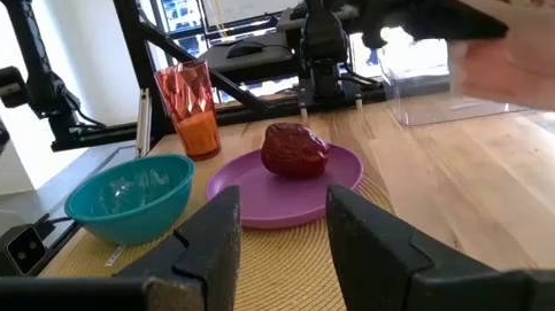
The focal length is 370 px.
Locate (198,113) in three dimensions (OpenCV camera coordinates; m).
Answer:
(-0.131, -0.070, 0.608)

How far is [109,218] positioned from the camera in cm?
36.8

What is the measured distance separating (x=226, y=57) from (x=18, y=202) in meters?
2.281

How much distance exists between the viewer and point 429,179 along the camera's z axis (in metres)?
0.464

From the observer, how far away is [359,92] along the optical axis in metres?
0.752

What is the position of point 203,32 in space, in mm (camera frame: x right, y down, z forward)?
(-682, -1136, 3364)

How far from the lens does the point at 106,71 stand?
10.297 ft

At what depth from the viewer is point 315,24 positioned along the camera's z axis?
0.674 meters

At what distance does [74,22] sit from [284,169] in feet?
10.477

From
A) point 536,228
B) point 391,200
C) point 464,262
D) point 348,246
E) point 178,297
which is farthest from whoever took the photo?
point 391,200

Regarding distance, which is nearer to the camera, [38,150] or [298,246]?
[298,246]

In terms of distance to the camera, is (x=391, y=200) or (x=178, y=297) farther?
(x=391, y=200)

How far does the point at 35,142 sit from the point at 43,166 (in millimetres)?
199

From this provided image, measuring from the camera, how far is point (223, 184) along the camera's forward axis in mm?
499

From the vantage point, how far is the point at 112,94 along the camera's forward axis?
3.232 m

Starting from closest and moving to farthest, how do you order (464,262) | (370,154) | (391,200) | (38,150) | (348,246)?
(464,262), (348,246), (391,200), (370,154), (38,150)

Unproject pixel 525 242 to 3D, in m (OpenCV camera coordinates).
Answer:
(0.216, 0.076, 0.345)

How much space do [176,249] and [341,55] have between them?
0.686 metres

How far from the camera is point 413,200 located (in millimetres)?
430

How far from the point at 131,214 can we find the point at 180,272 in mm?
340

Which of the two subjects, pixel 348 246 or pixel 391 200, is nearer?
pixel 348 246

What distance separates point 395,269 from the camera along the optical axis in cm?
6.8

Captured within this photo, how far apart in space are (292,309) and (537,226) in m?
0.238
